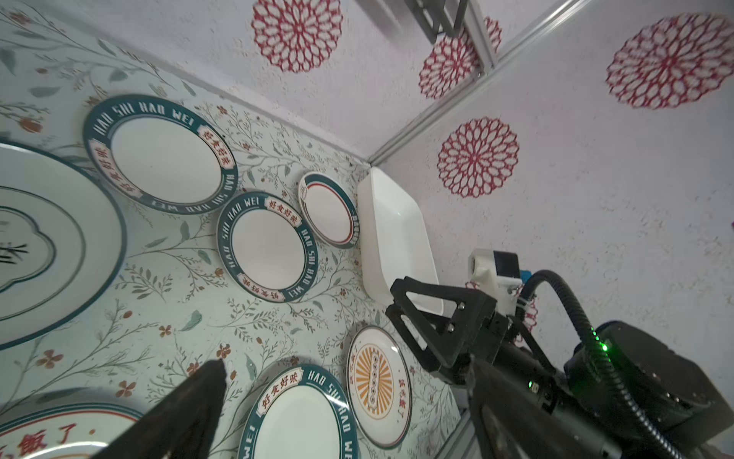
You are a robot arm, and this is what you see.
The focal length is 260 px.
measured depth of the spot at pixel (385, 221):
28.3 in
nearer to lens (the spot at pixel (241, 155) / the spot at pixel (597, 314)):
the spot at pixel (241, 155)
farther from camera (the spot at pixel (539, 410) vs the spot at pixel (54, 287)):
the spot at pixel (54, 287)
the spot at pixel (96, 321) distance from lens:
9.5 in
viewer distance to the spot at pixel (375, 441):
16.0 in
